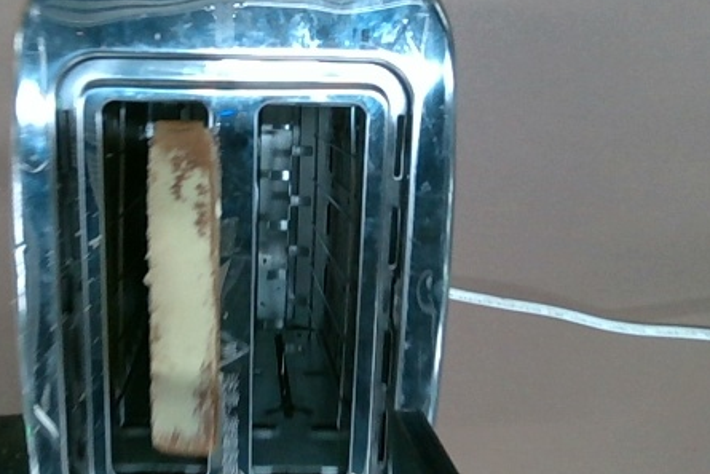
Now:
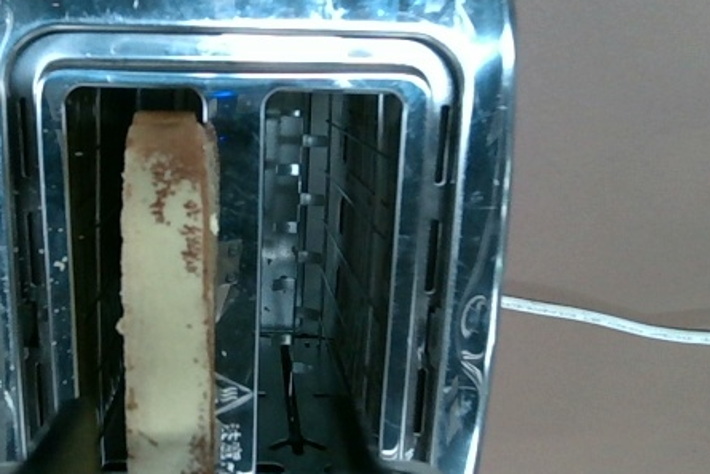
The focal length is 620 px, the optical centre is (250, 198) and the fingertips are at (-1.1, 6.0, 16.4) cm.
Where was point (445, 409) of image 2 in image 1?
[406, 362]
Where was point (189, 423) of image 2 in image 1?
[200, 352]
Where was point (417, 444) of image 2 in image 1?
[384, 394]
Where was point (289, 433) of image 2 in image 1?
[281, 401]
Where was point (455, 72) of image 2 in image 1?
[407, 89]
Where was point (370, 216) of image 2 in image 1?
[347, 209]
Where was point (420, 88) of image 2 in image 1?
[379, 101]
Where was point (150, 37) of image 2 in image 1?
[168, 62]
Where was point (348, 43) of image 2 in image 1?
[323, 66]
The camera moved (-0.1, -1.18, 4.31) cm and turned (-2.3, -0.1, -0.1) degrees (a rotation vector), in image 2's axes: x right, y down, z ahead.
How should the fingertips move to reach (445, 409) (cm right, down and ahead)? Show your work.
In image 1: (406, 362)
Lens distortion: small
With the camera's turn undone = (406, 362) rotated by (2.3, 0.1, 0.1) degrees = (405, 336)
Parallax in y = 336 - 409 = -73 px
Pixels from centre = 336 - 198 = 138 px
Depth = (focal length * move down - pixels from centre * move ahead) / parallax = (620 * (-1.18) - 138 * 4.31) / (-73) = (-731.6 - 594.78) / (-73) = -1326.38 / (-73) = 18.2 cm
Right of the camera = (x - centre x) * depth / focal length = (445 - 250) * 18.2 / 620 = 5.7 cm
Down from the camera = (y - centre y) * depth / focal length = (409 - 198) * 18.2 / 620 = 6.2 cm
From the fingertips = (right, down, depth) - fingertips = (5.7, 6.2, 18.2) - (-1.1, 6.0, 16.4) = (6.8, 0.2, 1.8) cm
Between the fingers? no
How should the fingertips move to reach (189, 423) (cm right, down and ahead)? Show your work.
In image 1: (200, 352)
Lens distortion: small
With the camera's turn undone = (200, 352) rotated by (2.3, 0.1, 0.1) degrees = (201, 326)
Parallax in y = 326 - 423 = -97 px
Pixels from centre = 326 - 198 = 128 px
Depth = (focal length * move down - pixels from centre * move ahead) / parallax = (620 * (-1.18) - 128 * 4.31) / (-97) = (-731.6 - 551.68) / (-97) = -1283.28 / (-97) = 13.2 cm
Right of the camera = (x - centre x) * depth / focal length = (189 - 250) * 13.2 / 620 = -1.3 cm
Down from the camera = (y - centre y) * depth / focal length = (423 - 198) * 13.2 / 620 = 4.8 cm
From the fingertips = (right, down, depth) - fingertips = (-1.3, 4.8, 13.2) - (-1.1, 6.0, 16.4) = (-0.2, -1.2, -3.2) cm
Between the fingers? maybe
